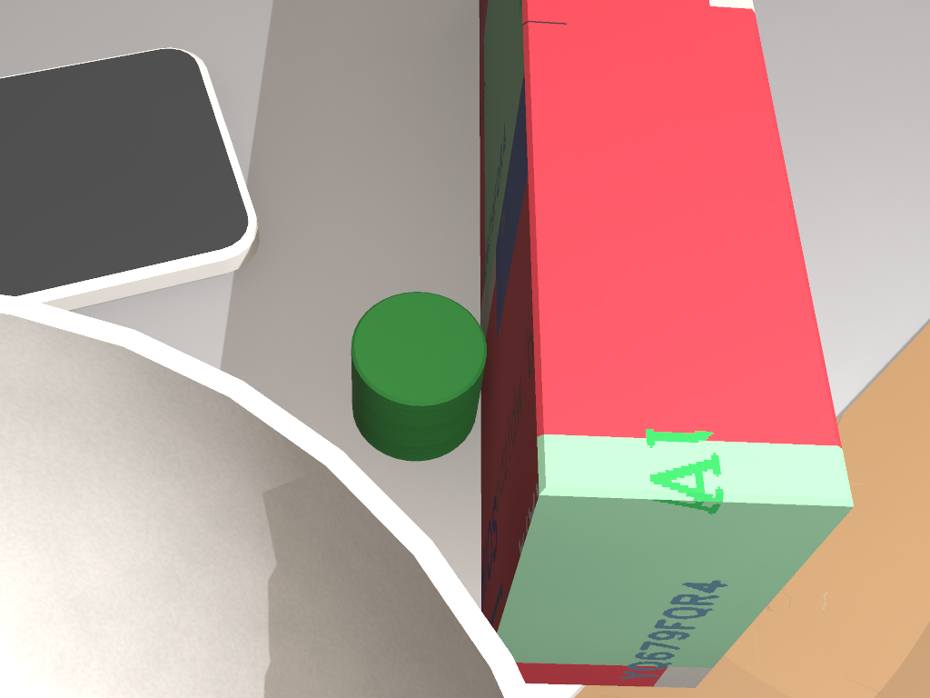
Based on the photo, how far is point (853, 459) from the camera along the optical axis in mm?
243

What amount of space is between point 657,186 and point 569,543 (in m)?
0.06

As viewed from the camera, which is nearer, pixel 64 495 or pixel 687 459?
pixel 687 459

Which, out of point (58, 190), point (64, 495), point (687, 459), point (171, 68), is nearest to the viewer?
point (687, 459)

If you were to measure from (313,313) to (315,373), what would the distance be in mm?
16

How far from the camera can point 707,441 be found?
146 mm

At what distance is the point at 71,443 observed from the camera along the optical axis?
0.559ft

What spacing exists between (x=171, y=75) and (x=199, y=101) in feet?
0.04

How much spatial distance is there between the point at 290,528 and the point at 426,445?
0.07 m

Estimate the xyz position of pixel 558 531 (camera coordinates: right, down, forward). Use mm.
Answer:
(13, 25, 150)

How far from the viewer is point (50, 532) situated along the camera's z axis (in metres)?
0.18

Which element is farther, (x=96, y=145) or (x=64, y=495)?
(x=96, y=145)

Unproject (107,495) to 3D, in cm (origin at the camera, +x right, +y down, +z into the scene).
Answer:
(-5.6, 2.3, 17.5)

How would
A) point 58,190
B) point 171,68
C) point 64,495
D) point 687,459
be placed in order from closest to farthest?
point 687,459 → point 64,495 → point 58,190 → point 171,68

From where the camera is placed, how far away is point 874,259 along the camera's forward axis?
0.903ft

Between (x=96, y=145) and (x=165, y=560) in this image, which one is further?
(x=96, y=145)

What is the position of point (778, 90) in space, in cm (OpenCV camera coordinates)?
(8.6, -7.1, 30.5)

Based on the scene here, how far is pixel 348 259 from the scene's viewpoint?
26.3cm

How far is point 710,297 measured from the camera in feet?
0.52

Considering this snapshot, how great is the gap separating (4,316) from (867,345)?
191mm

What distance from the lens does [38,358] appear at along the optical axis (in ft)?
0.52

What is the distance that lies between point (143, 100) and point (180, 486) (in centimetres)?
13.9

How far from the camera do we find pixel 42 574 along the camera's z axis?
18.4 cm
